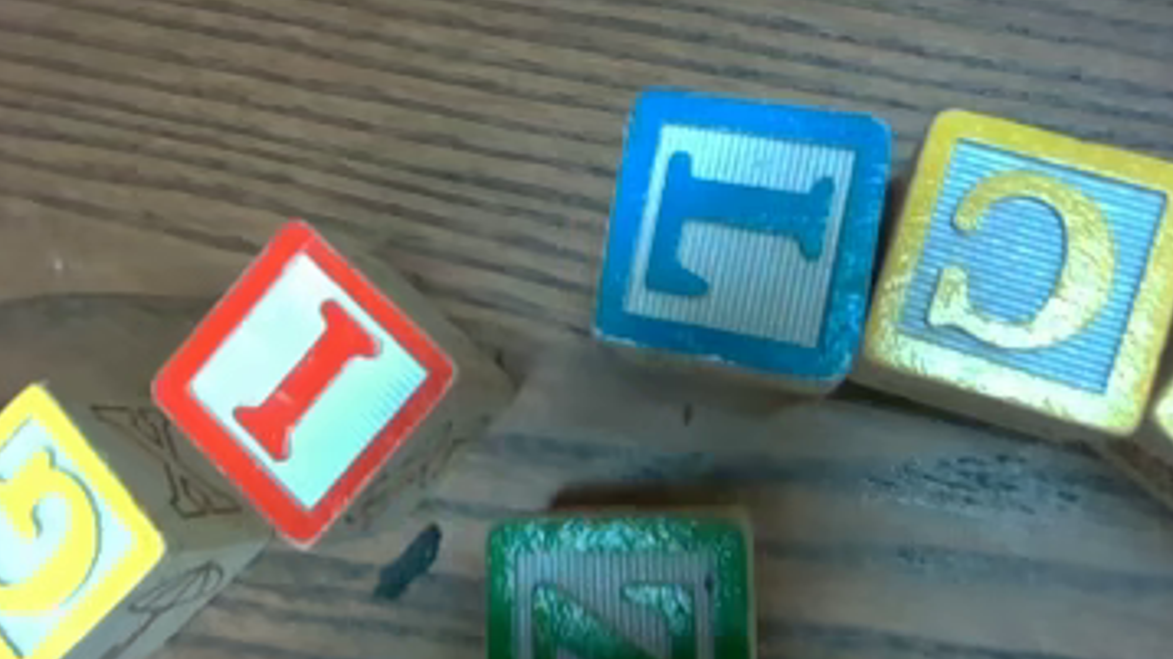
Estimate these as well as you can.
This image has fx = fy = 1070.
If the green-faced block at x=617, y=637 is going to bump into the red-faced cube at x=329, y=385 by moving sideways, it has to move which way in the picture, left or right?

left

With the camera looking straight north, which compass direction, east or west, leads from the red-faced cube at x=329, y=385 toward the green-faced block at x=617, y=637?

east

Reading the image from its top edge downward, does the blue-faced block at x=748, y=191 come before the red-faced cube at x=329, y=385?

yes

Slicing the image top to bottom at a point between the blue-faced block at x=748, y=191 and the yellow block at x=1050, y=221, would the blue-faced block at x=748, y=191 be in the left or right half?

left

